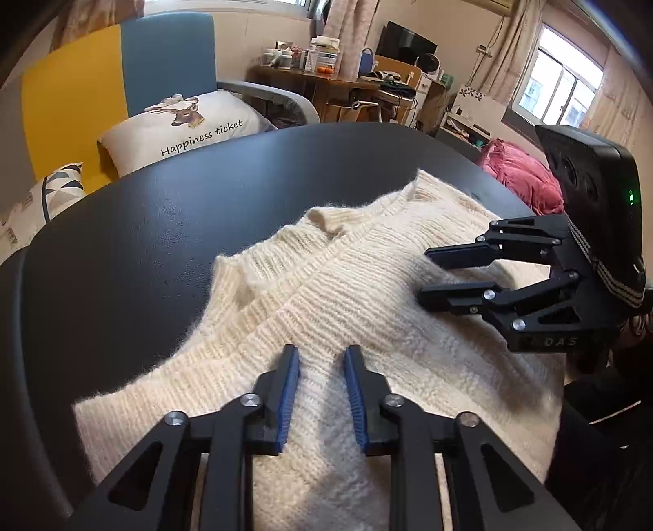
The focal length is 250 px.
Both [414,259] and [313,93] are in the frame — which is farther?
[313,93]

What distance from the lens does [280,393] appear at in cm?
8.2

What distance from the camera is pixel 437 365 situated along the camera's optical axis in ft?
0.410

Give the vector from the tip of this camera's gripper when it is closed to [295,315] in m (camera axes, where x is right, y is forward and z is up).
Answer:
(-0.015, 0.005, 0.017)

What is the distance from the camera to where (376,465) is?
0.089 m

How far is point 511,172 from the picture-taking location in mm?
768

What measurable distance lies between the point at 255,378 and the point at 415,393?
8.0 cm

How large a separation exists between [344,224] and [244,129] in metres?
0.734

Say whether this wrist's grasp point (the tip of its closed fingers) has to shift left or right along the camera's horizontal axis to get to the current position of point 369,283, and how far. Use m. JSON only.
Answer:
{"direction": "right", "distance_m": 0.028}

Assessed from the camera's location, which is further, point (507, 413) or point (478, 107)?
point (478, 107)

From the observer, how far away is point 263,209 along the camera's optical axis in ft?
0.800

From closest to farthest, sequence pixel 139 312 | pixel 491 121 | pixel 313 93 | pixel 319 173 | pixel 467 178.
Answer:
pixel 139 312 < pixel 319 173 < pixel 467 178 < pixel 313 93 < pixel 491 121

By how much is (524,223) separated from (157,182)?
0.391 m

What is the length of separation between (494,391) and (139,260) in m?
0.285

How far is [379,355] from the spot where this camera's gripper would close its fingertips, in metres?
0.030

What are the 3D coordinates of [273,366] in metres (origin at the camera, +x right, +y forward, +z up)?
(-0.024, 0.115, -0.040)

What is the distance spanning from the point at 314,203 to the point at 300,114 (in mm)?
566

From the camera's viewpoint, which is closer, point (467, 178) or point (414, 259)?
point (414, 259)

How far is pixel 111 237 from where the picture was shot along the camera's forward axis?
184mm

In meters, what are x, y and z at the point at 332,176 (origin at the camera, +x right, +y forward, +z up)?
(0.011, 0.311, 0.142)

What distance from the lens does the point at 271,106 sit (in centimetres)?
74.8

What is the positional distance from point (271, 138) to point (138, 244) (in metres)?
0.282

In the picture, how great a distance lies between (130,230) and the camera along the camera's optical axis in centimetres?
19.4

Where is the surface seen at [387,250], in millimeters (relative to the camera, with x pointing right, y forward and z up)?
(45, 172, 23)

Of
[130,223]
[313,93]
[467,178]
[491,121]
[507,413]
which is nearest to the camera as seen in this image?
[507,413]

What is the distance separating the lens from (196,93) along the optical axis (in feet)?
2.232

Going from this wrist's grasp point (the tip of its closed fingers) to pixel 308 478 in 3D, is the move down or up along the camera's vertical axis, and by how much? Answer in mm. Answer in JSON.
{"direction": "down", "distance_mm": 50}
